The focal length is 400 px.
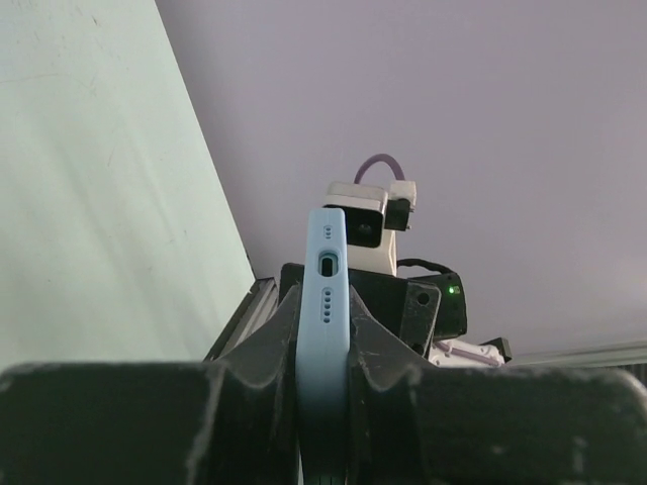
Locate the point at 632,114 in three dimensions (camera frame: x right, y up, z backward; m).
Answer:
(0.509, 0.218, -0.651)

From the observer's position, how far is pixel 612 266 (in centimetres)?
76.1

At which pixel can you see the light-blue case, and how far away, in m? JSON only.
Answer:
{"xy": [328, 253], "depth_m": 0.122}

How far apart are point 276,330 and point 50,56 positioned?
465mm

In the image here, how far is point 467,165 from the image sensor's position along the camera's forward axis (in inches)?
28.53

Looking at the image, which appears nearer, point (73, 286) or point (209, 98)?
point (73, 286)

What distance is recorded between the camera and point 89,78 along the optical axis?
451 mm

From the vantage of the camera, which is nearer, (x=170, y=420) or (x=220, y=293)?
(x=170, y=420)

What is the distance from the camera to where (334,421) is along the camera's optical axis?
0.278 feet

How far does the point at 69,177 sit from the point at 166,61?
0.314 metres

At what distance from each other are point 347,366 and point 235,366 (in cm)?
2.3

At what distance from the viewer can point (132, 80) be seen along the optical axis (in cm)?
52.9

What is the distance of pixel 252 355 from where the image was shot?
0.269ft

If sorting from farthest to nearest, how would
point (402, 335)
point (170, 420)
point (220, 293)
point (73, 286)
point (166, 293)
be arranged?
point (220, 293) → point (166, 293) → point (73, 286) → point (402, 335) → point (170, 420)

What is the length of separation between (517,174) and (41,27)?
2.361 ft

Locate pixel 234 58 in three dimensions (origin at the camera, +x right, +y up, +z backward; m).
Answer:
(-0.168, 0.339, -0.710)

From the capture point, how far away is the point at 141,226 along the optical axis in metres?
0.496

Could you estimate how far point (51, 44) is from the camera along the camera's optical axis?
0.409 metres
